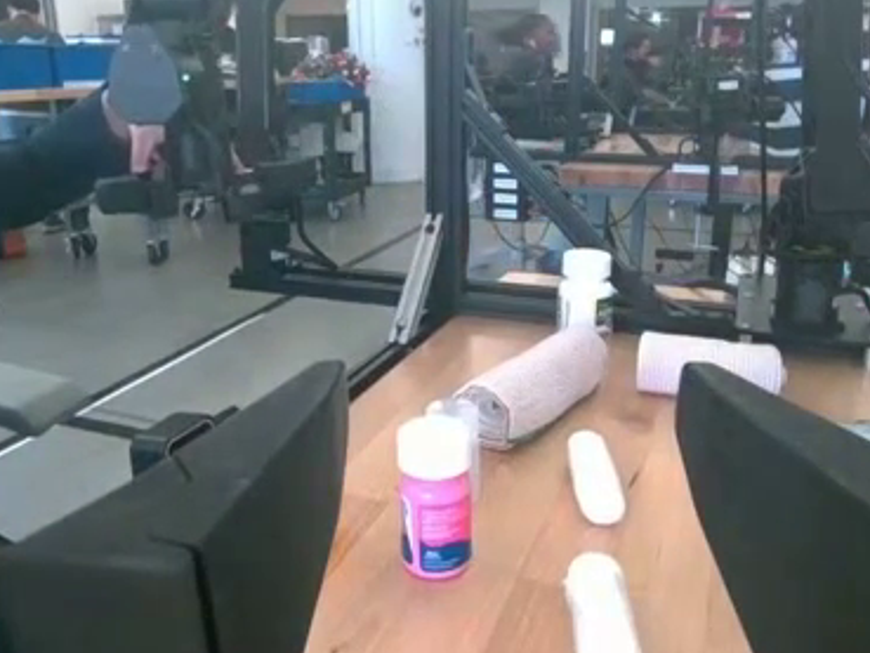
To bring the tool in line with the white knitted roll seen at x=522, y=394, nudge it right.
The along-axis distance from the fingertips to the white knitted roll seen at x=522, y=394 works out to 36 centimeters.
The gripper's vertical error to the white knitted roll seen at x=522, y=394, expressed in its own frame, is 20 centimeters down.
